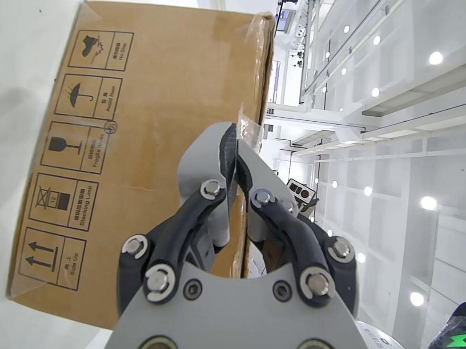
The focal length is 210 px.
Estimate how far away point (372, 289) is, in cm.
505.1
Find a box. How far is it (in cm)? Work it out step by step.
Location: (145, 77)
Edge pixels: (91, 324), (186, 8)
Size in the image = √((186 − 91)² + (324 − 8)²) = 330 px
Physical size ≈ 22.6 cm
Depth = focal length × physical size ÷ size in the image = 210 × 22.6 ÷ 330 = 14.4 cm
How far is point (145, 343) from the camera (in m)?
0.049
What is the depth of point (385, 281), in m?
4.713
